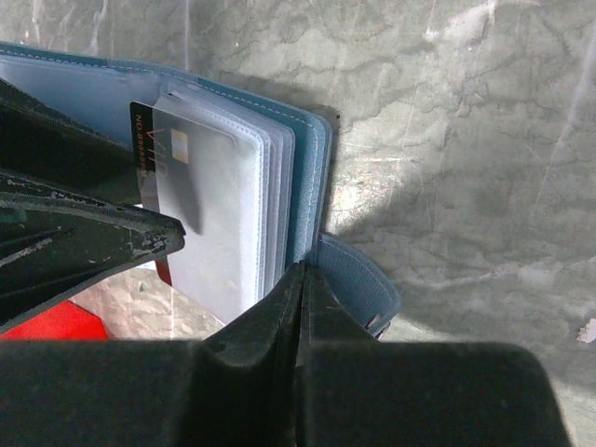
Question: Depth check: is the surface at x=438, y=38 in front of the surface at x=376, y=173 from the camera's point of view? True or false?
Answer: true

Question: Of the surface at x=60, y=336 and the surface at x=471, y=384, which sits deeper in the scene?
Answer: the surface at x=60, y=336

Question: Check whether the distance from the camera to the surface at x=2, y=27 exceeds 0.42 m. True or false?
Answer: false

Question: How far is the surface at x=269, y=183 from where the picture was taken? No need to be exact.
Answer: It's roughly 0.13 m from the lens.

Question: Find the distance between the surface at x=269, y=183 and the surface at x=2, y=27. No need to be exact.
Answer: Around 0.20 m.

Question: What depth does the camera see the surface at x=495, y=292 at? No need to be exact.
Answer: It's roughly 0.11 m from the lens.

